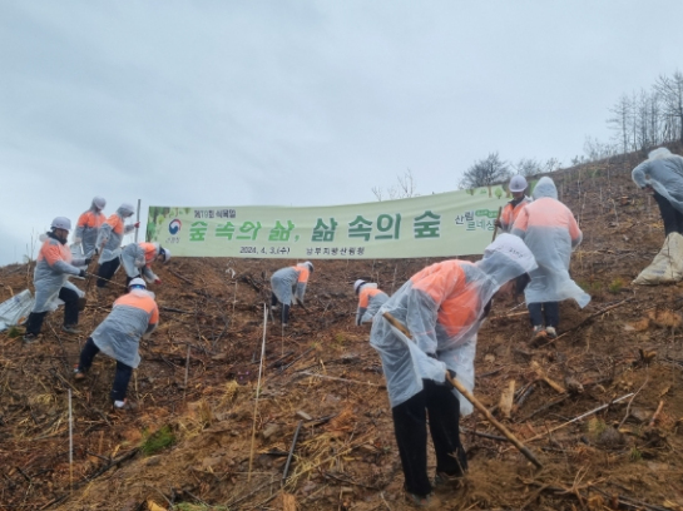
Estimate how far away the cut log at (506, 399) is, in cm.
387.5
